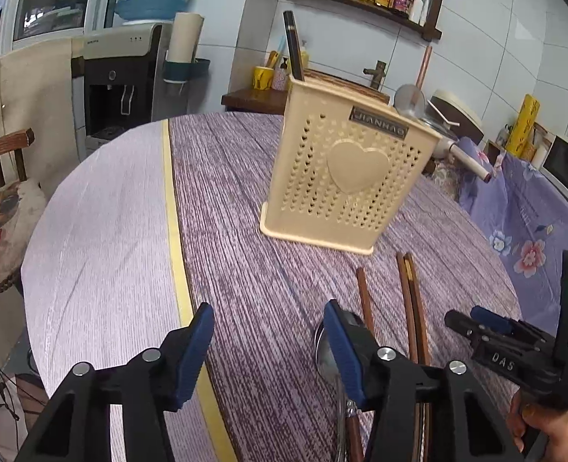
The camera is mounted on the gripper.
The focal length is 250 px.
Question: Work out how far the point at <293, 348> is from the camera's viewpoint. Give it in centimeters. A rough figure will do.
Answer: 17 centimeters

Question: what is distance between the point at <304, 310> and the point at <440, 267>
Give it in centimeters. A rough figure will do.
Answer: 22 centimeters

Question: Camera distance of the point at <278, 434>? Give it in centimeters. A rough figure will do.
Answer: 12 centimeters

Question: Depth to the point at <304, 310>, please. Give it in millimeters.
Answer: 200 millimeters

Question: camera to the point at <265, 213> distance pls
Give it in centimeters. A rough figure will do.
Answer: 28 centimeters

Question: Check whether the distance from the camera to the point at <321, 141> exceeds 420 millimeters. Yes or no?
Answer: no

